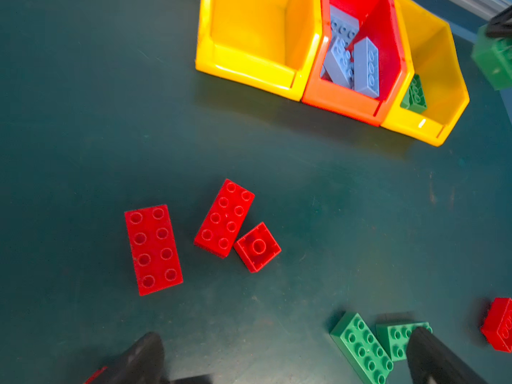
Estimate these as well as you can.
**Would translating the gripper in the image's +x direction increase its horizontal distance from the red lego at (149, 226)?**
yes

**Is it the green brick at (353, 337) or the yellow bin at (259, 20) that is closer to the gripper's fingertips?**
green brick

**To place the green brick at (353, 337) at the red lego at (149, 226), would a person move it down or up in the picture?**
up

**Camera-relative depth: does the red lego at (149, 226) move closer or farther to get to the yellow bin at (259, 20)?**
farther

